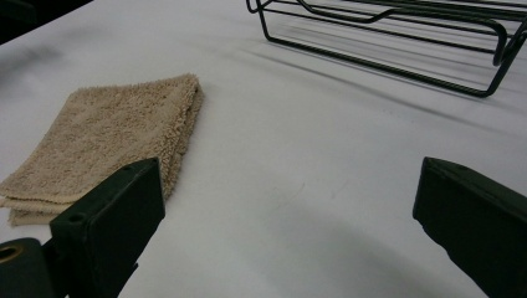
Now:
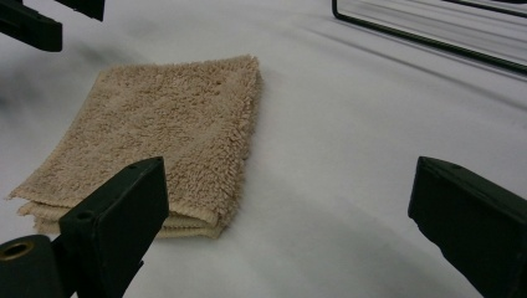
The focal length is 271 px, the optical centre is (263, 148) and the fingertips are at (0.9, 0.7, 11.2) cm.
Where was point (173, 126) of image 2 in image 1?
[125, 131]
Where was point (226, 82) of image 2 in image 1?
[169, 95]
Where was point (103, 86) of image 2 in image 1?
[72, 105]
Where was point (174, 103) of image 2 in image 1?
[128, 114]
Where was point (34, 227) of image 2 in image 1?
[8, 220]
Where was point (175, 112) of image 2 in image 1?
[128, 121]
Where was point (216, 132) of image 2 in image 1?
[156, 132]
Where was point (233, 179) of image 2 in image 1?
[165, 166]
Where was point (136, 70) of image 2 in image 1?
[99, 91]
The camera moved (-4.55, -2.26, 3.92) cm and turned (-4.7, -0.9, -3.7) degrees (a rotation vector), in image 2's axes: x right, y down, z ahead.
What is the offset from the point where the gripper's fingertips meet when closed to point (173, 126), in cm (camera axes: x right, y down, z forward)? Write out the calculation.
Same point in image 1: (125, 131)
Lens distortion: small
Corrected for the turn = (125, 131) rotated by (4.7, 0.9, 3.7) degrees = (131, 100)
Shift in x = 131 - 173 = -42 px
Pixels from centre = 131 - 263 = -132 px
Depth = (focal length × move right - pixels from centre × move ahead) / shift = (271 × (-4.55) - (-132) × 3.92) / (-42) = (-1233.05 - (-517.44)) / (-42) = -715.61 / (-42) = 17.0 cm
Right of the camera = (x - centre x) × depth / focal length = (173 - 263) × 17.0 / 271 = -5.6 cm
Down from the camera = (y - centre y) × depth / focal length = (126 - 148) × 17.0 / 271 = -1.4 cm
From the fingertips = (right, down, depth) - fingertips = (-5.6, -1.4, 17.0) - (0.9, 0.7, 11.2) = (-6.5, -2.1, 5.8) cm
Between the fingers? no
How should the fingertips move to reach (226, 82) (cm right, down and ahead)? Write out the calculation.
Same point in image 1: (169, 95)
Lens distortion: small
Corrected for the turn = (169, 95) rotated by (4.7, 0.9, 3.7) degrees = (176, 66)
Shift in x = 176 - 226 = -50 px
Pixels from centre = 176 - 263 = -87 px
Depth = (focal length × move right - pixels from centre × move ahead) / shift = (271 × (-4.55) - (-87) × 3.92) / (-50) = (-1233.05 - (-341.04)) / (-50) = -892.01 / (-50) = 17.8 cm
Right of the camera = (x - centre x) × depth / focal length = (226 - 263) × 17.8 / 271 = -2.4 cm
Down from the camera = (y - centre y) × depth / focal length = (82 - 148) × 17.8 / 271 = -4.3 cm
From the fingertips = (right, down, depth) - fingertips = (-2.4, -4.3, 17.8) - (0.9, 0.7, 11.2) = (-3.3, -5.0, 6.6) cm
Between the fingers? no
